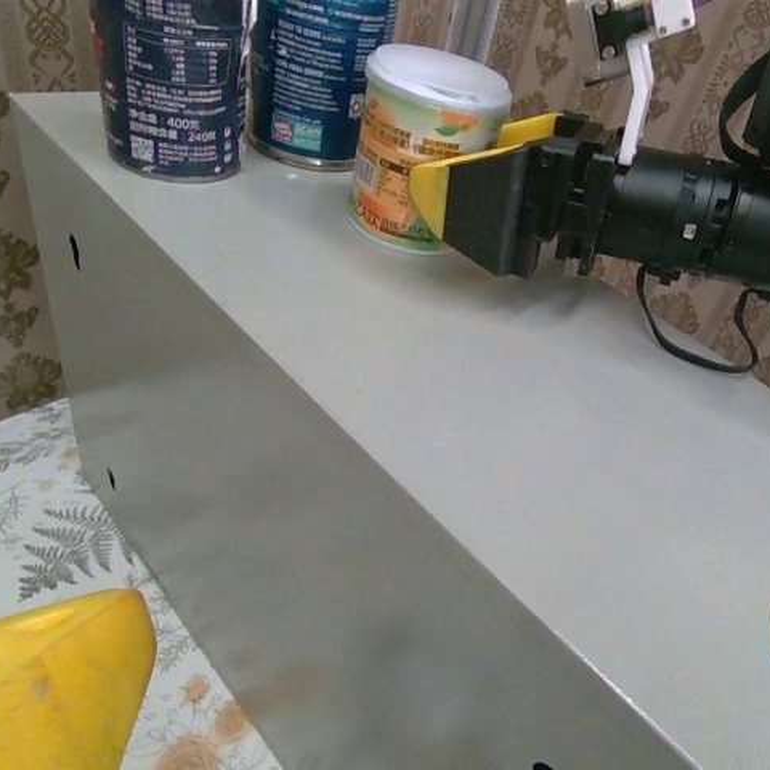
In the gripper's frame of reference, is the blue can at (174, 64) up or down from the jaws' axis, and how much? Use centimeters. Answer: up: 8.1
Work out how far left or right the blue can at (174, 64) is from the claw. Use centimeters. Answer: left: 13.8
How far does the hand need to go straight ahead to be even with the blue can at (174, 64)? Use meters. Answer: 0.270
